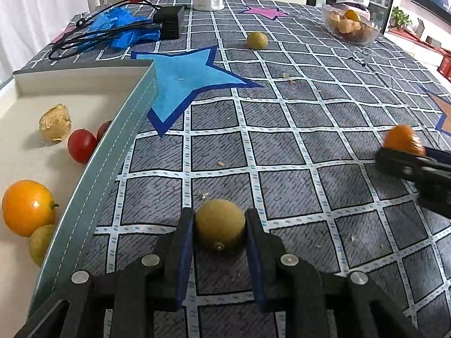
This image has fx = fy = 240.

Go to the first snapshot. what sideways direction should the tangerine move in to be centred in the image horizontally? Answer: right
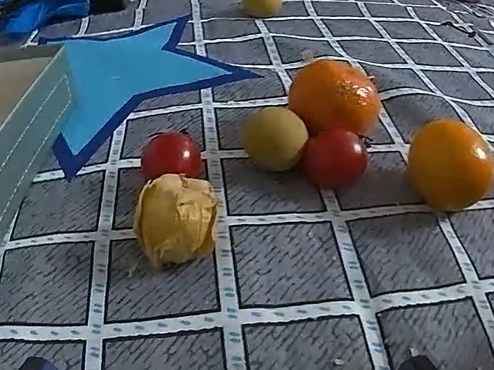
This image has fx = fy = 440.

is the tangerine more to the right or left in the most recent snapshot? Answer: right
